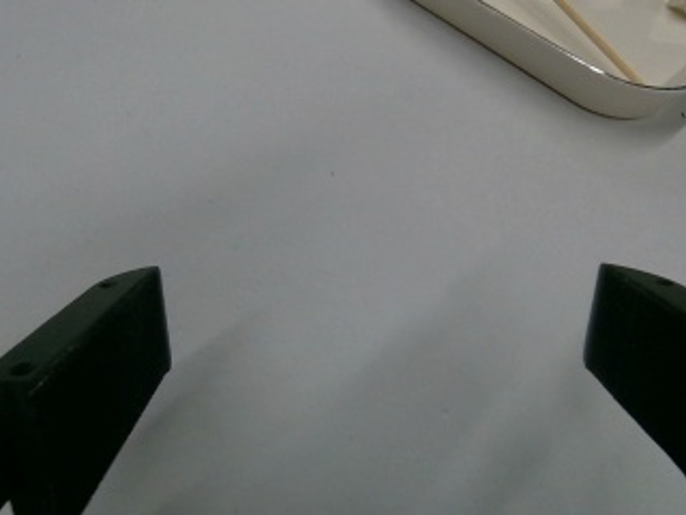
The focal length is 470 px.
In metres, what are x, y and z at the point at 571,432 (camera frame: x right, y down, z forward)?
(0.054, 0.042, 0.112)

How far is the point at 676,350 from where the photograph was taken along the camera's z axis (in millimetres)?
74

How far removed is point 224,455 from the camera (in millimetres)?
100

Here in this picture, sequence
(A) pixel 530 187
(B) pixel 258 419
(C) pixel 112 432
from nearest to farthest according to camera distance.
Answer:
(C) pixel 112 432 → (B) pixel 258 419 → (A) pixel 530 187

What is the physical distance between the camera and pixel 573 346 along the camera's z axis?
0.124m

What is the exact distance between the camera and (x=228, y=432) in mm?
103

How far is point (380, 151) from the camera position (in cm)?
15.6

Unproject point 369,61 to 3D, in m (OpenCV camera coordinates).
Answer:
(0.010, -0.077, 0.182)

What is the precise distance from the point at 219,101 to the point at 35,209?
0.225ft

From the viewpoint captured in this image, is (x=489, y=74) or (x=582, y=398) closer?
(x=582, y=398)

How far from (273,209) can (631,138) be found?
13.4 centimetres

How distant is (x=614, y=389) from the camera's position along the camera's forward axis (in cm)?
8.7

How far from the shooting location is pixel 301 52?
0.592 ft

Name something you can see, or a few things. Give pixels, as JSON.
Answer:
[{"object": "tray", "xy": [614, 65]}]

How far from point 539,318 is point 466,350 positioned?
0.024 m

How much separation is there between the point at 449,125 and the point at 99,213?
0.119 meters

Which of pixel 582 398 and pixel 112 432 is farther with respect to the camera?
pixel 582 398

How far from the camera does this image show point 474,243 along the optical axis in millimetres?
139
